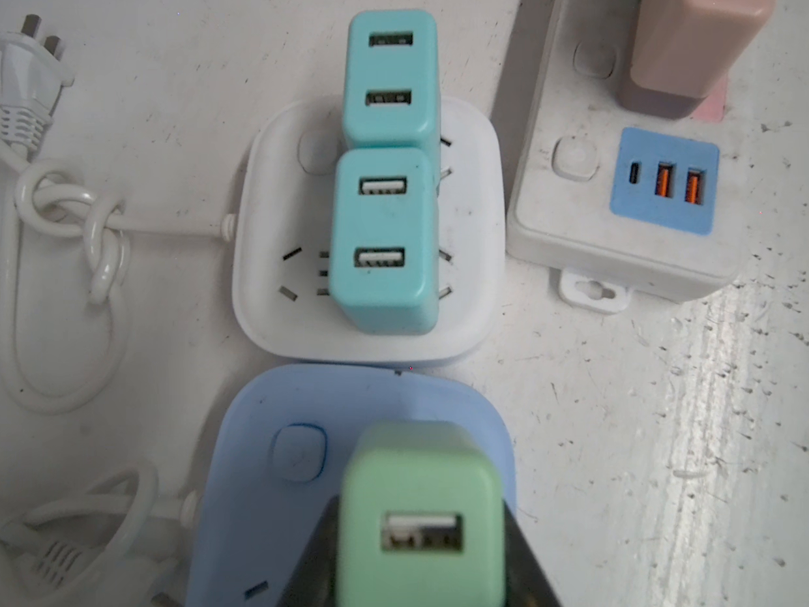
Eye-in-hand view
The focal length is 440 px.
* **estimated width of the blue socket block @ (667, 169):** 3.4 cm.
* **proximity winner the blue socket block @ (667, 169) vs the green charger @ (420, 560):** The green charger.
